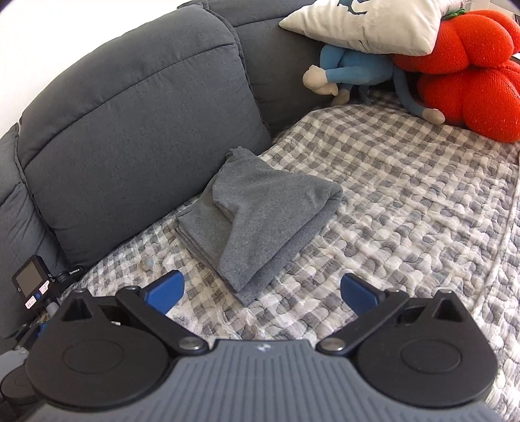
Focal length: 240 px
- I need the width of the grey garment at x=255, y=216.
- about 17.7 centimeters
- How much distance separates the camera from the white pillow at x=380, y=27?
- about 29.6 centimeters
